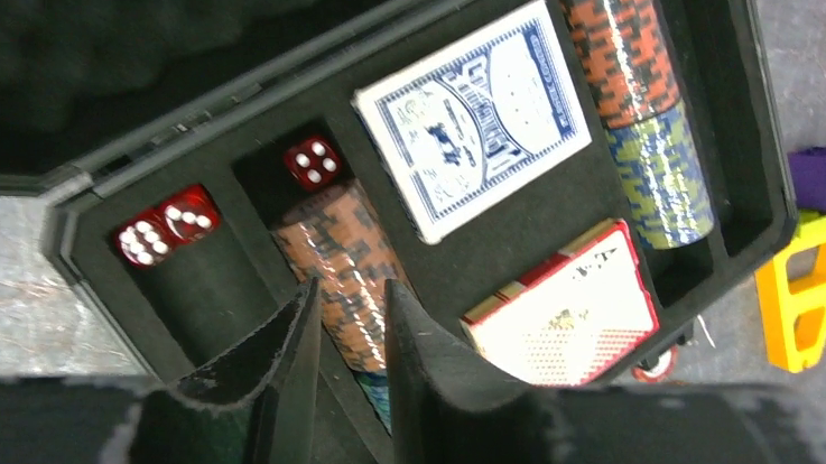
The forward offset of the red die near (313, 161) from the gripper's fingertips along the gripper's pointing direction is 6.2 centimeters.
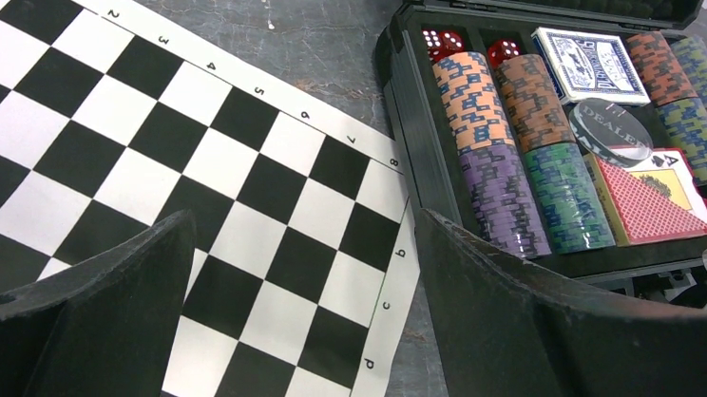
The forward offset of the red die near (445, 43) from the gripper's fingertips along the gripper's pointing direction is 18.0 centimeters.
